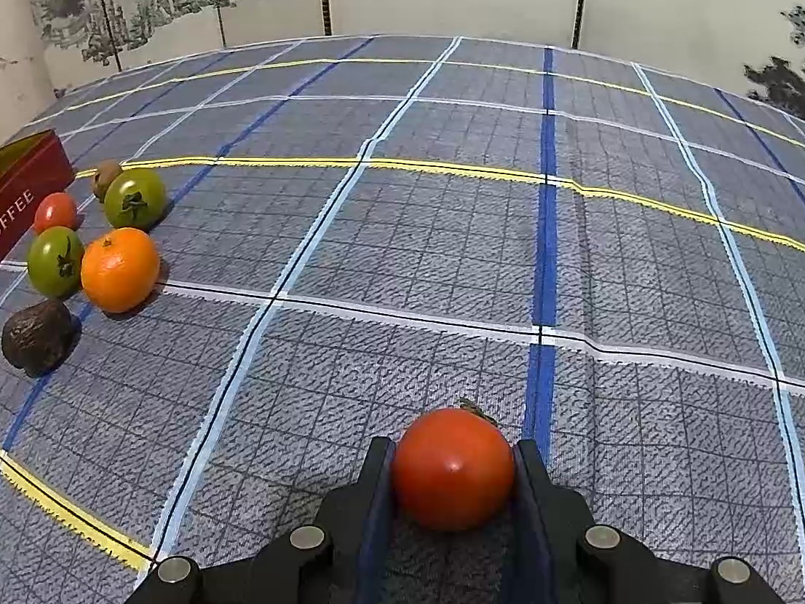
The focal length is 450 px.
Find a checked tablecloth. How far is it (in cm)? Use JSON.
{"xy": [455, 208], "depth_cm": 20.7}
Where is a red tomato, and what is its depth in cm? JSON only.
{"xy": [453, 476], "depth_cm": 9.9}
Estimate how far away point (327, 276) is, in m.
0.177
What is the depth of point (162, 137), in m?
0.286
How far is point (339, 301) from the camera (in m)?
0.168
